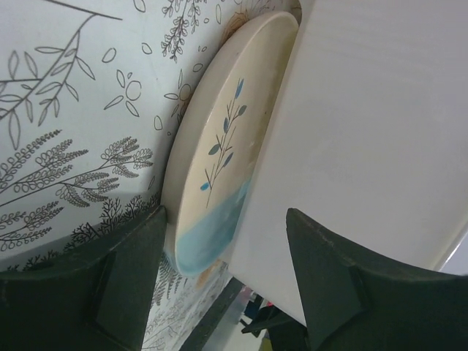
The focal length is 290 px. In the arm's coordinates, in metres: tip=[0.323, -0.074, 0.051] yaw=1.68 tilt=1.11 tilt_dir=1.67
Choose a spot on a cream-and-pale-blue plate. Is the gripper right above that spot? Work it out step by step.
Cream-and-pale-blue plate: at (215, 151)
Spot straight below the gripper: (165, 186)
Offset right in the picture ≈ 0.041 m
Offset up in the picture ≈ -0.004 m
Picture right, in the arm's axes = (cos(yaw), sin(yaw)) = (cos(1.68), sin(1.68)) = (-0.109, 0.994)
Picture up, in the arm's axes = (-sin(yaw), cos(yaw)) = (-0.994, -0.109)
Move = offset right · picture right + offset up · picture up = 0.041 · (-0.109, 0.994) + (-0.004) · (-0.994, -0.109) = (0.000, 0.041) m
Goal = tip + move = (0.323, -0.074) + (0.000, 0.041) = (0.323, -0.033) m
Length of the move = √(0.000² + 0.041²) = 0.041 m
Lined up (within 0.02 m)? 0.041 ≥ 0.02, so no
